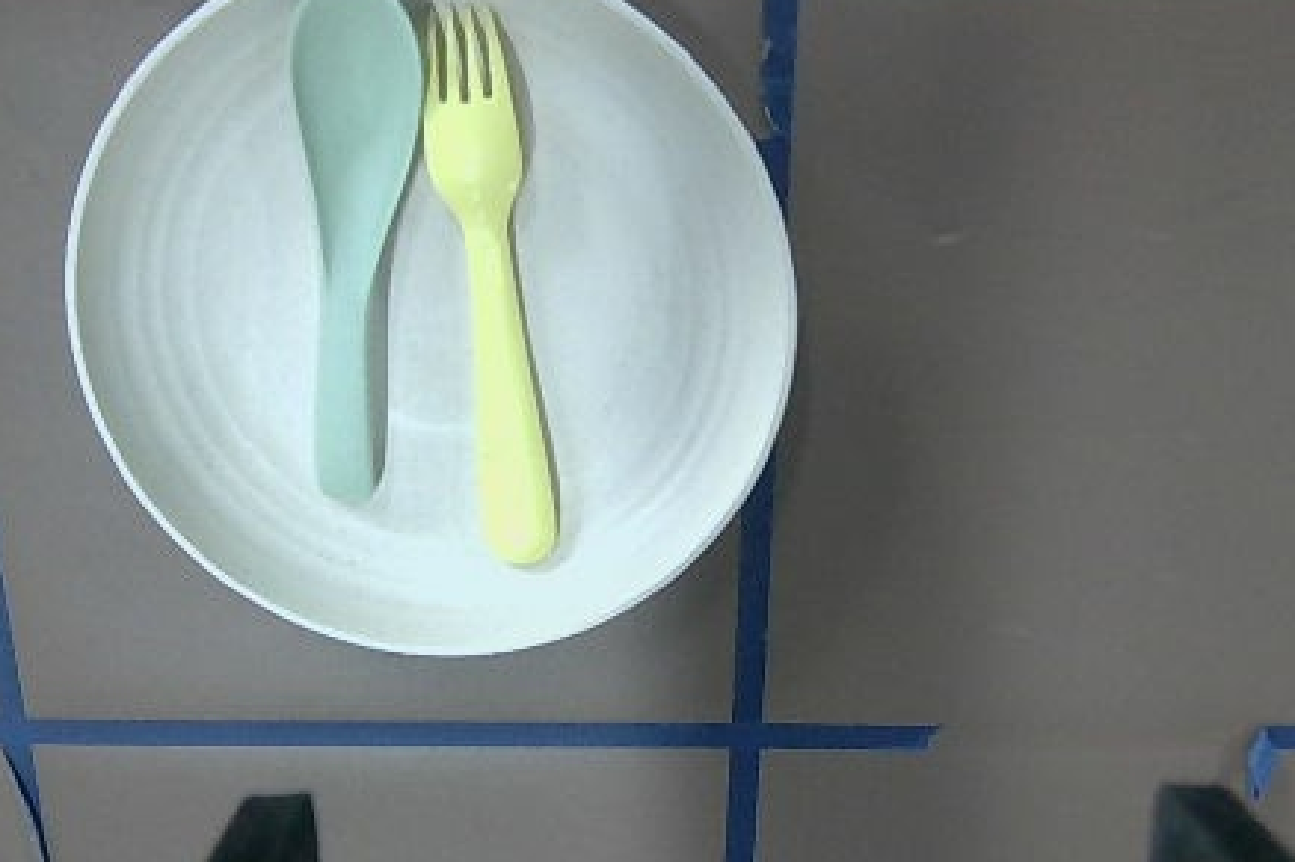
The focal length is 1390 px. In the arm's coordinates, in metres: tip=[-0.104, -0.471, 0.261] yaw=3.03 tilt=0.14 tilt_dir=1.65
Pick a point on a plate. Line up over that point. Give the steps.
Plate: pixel (650, 226)
Going straight down, the gripper lands at: (666, 320)
Gap right in the image ≈ -0.004 m
Gap up in the image ≈ 0.027 m
Image right, in the arm's axes = (cos(yaw), sin(yaw)) = (cos(3.03), sin(3.03)) = (-0.994, 0.111)
Image up, in the arm's axes = (-sin(yaw), cos(yaw)) = (-0.111, -0.994)
Move = gap right * image right + gap up * image up = -0.004 * (-0.994, 0.111) + 0.027 * (-0.111, -0.994) = (0.001, -0.027) m
Target = tip + move = (-0.104, -0.471) + (0.001, -0.027) = (-0.103, -0.498) m
Length of the move = sqrt(0.001^2 + (-0.027)^2) = 0.027 m
Lined up before moving (within 0.02 m)? 0.027 >= 0.02, so no
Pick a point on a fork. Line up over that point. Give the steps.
Fork: pixel (472, 143)
Going straight down, the gripper lands at: (666, 320)
Gap right in the image ≈ -0.051 m
Gap up in the image ≈ 0.052 m
Image right, in the arm's axes = (cos(yaw), sin(yaw)) = (cos(3.03), sin(3.03)) = (-0.994, 0.111)
Image up, in the arm's axes = (-sin(yaw), cos(yaw)) = (-0.111, -0.994)
Move = gap right * image right + gap up * image up = -0.051 * (-0.994, 0.111) + 0.052 * (-0.111, -0.994) = (0.045, -0.057) m
Target = tip + move = (-0.104, -0.471) + (0.045, -0.057) = (-0.059, -0.528) m
Length of the move = sqrt(0.045^2 + (-0.057)^2) = 0.073 m
Lined up before moving (within 0.02 m)? 0.073 >= 0.02, so no
